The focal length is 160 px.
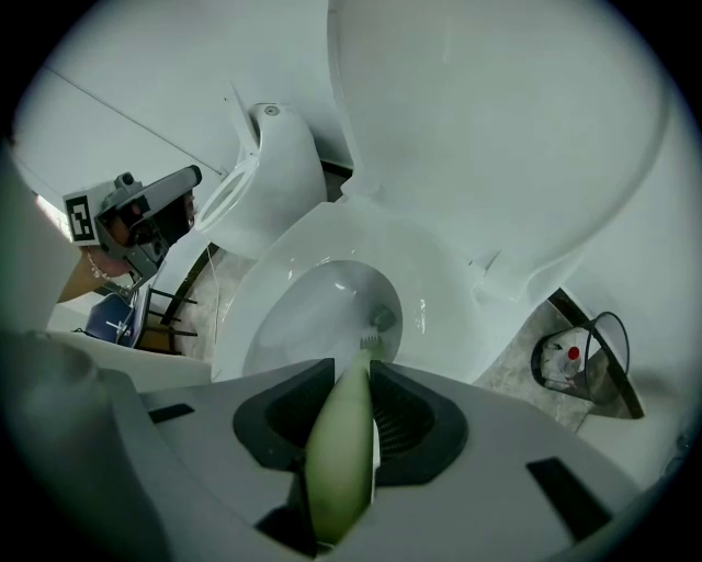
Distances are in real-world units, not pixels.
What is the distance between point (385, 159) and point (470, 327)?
0.256m

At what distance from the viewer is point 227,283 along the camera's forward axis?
37.82 inches

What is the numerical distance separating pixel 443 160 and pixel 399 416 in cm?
24.2

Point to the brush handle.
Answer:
(342,450)

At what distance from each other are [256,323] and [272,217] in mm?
507

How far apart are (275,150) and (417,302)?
659mm

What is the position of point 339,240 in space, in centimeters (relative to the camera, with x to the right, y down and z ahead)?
(-2.0, -6.3, 25.9)

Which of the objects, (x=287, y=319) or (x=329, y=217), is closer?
(x=329, y=217)

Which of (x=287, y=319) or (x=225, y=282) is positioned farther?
(x=225, y=282)

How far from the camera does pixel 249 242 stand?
0.648 metres

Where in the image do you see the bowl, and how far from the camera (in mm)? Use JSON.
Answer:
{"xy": [274, 328], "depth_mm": 320}

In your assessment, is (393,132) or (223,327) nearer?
(393,132)

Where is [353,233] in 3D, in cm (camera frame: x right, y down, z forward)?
(0.2, -7.3, 25.0)

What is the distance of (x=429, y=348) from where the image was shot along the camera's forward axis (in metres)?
0.174

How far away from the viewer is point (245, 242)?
0.638 m

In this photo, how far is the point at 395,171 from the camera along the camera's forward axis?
0.225 meters

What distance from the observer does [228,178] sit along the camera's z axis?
0.630 meters

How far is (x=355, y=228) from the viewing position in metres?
0.248

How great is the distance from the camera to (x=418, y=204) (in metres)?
0.233
